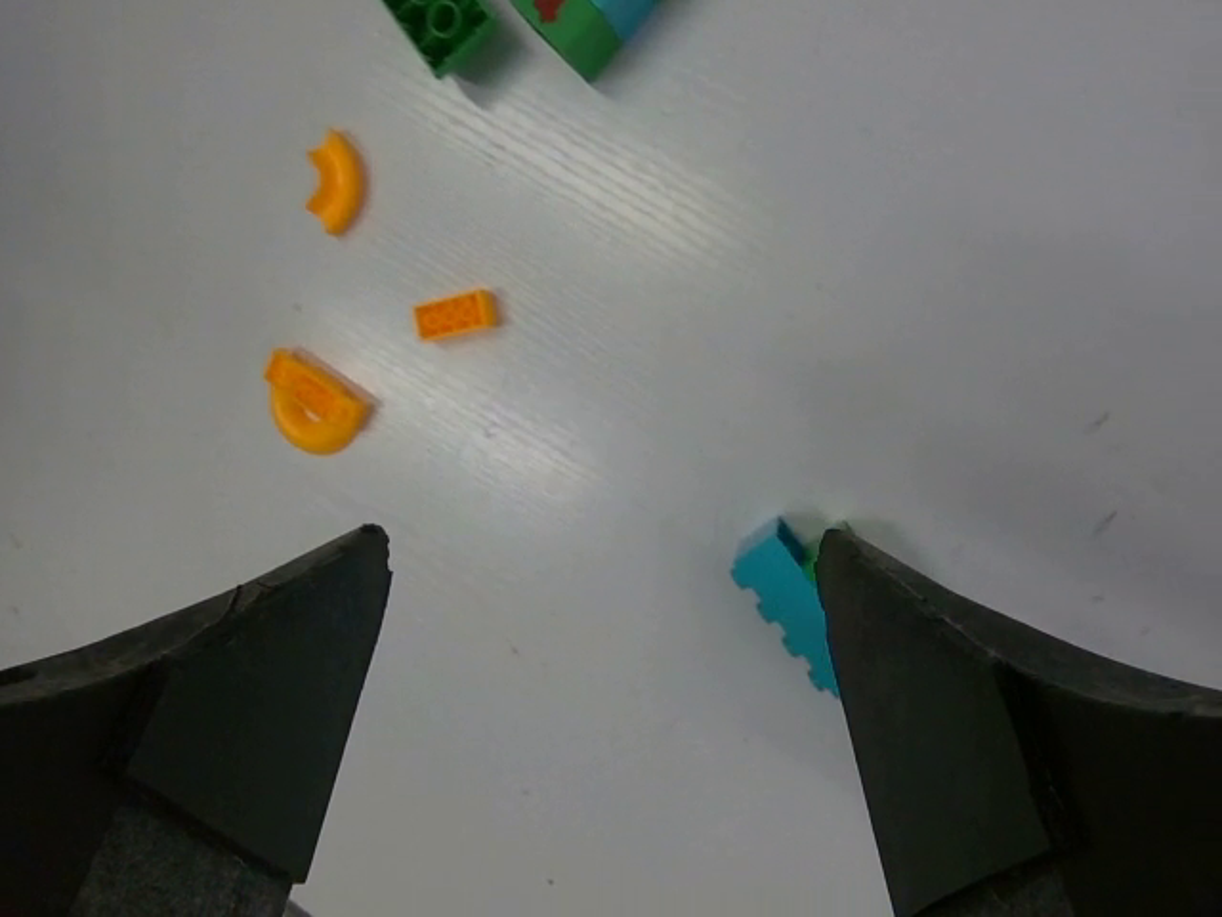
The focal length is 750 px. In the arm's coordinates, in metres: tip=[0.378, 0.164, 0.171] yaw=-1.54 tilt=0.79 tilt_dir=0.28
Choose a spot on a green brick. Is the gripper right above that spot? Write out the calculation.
Green brick: pixel (579, 33)
Going straight down, the gripper lands at: (713, 456)
Error right in the picture ≈ -0.045 m
Error up in the picture ≈ 0.153 m
Picture right, in the arm's axes = (cos(yaw), sin(yaw)) = (cos(-1.54), sin(-1.54)) = (0.031, -1.000)
Picture up, in the arm's axes = (-sin(yaw), cos(yaw)) = (1.000, 0.031)
Move = error right × picture right + error up × picture up = -0.045 × (0.031, -1.000) + 0.153 × (1.000, 0.031) = (0.152, 0.050) m
Target = tip + move = (0.378, 0.164) + (0.152, 0.050) = (0.530, 0.214) m
Distance to move = √(0.152² + 0.050²) = 0.160 m
Lined up (within 0.02 m)? 0.160 ≥ 0.02, so no
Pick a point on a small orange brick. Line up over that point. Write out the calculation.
Small orange brick: pixel (464, 314)
Going straight down, the gripper lands at: (713, 456)
Error right in the picture ≈ -0.102 m
Error up in the picture ≈ 0.057 m
Picture right, in the arm's axes = (cos(yaw), sin(yaw)) = (cos(-1.54), sin(-1.54)) = (0.031, -1.000)
Picture up, in the arm's axes = (-sin(yaw), cos(yaw)) = (1.000, 0.031)
Move = error right × picture right + error up × picture up = -0.102 × (0.031, -1.000) + 0.057 × (1.000, 0.031) = (0.054, 0.104) m
Target = tip + move = (0.378, 0.164) + (0.054, 0.104) = (0.432, 0.268) m
Distance to move = √(0.054² + 0.104²) = 0.117 m
Lined up before moving (within 0.02 m)? 0.117 ≥ 0.02, so no
